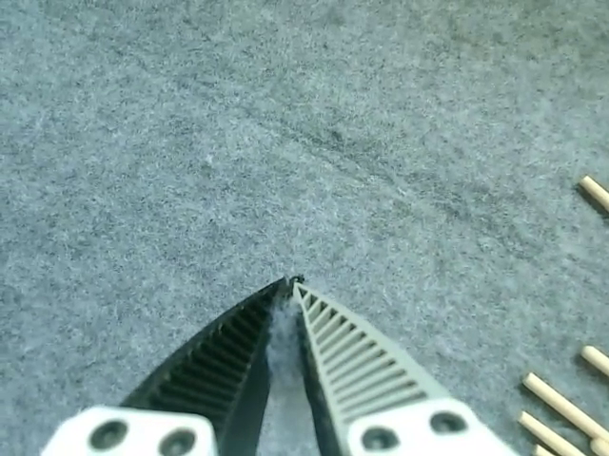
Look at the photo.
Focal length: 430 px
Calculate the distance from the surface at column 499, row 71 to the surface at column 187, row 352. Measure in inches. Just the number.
7

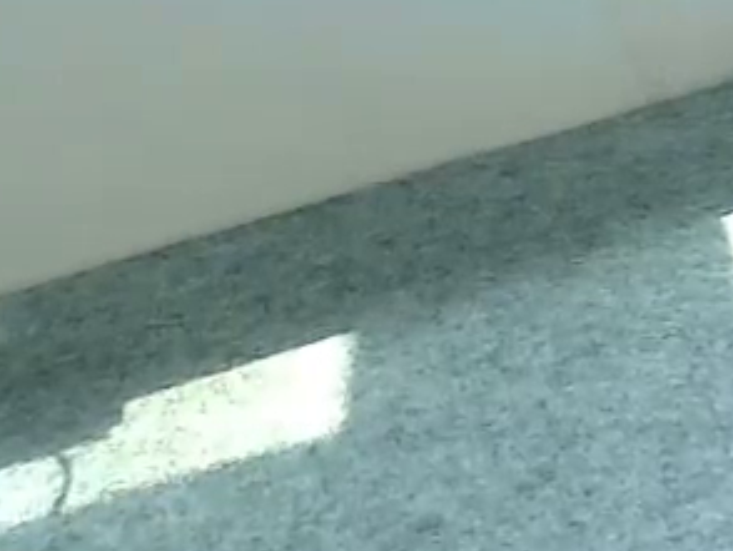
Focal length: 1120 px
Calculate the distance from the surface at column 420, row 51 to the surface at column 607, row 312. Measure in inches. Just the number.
6

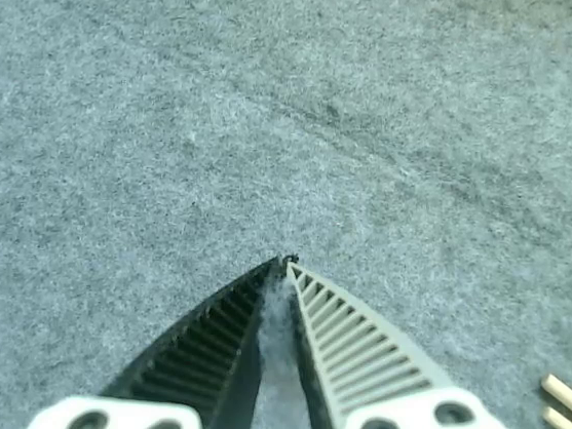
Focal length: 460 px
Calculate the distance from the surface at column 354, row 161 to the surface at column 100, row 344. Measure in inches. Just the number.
5

